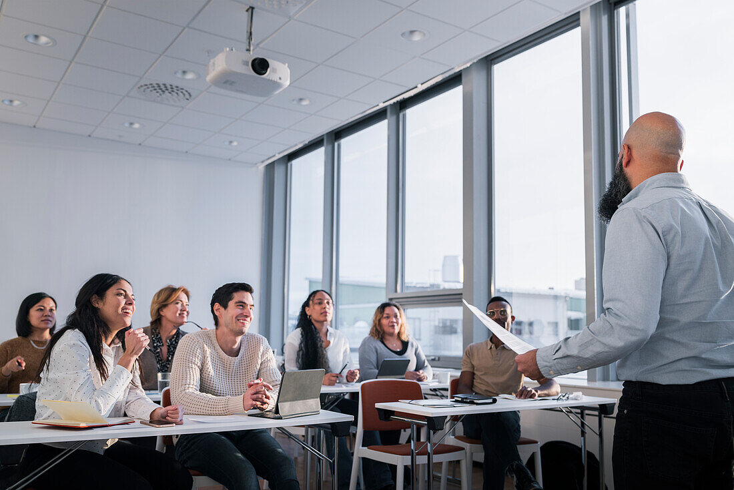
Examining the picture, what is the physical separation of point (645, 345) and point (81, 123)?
683 centimetres

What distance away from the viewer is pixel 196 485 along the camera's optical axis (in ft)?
8.67

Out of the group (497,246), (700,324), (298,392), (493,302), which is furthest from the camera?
(497,246)

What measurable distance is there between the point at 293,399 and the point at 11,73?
15.0ft

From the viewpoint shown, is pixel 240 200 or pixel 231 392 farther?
pixel 240 200

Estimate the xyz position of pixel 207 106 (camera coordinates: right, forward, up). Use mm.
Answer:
(-1597, 6293, 1384)

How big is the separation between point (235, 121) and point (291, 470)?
16.0 ft

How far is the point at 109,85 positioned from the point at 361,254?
320 cm

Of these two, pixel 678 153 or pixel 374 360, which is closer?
pixel 678 153

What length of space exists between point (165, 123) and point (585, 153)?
4.47 m

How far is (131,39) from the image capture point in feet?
15.8

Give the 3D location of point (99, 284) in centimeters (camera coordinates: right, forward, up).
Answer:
(-109, 257, -16)

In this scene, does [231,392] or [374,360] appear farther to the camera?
[374,360]

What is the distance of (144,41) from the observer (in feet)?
15.9

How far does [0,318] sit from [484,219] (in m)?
5.31

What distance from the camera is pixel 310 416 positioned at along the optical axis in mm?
2658

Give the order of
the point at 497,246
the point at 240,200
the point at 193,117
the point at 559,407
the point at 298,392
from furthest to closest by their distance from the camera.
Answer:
the point at 240,200 → the point at 193,117 → the point at 497,246 → the point at 559,407 → the point at 298,392

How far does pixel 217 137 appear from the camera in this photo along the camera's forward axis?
24.2 feet

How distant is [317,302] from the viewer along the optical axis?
16.0 feet

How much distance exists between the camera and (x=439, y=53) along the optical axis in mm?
5102

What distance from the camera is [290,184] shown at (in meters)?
8.89

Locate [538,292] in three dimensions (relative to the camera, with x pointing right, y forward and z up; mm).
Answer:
(1395, 5133, -383)

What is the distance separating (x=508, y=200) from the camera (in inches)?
218
